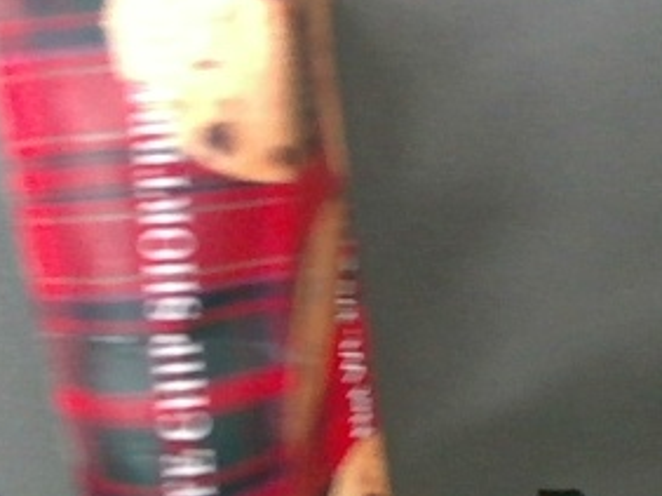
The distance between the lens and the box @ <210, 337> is 12.0 cm.
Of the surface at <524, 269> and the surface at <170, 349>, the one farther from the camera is the surface at <524, 269>.
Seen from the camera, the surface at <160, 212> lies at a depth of 11.5 cm.
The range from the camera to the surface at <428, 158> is 20.3 cm.
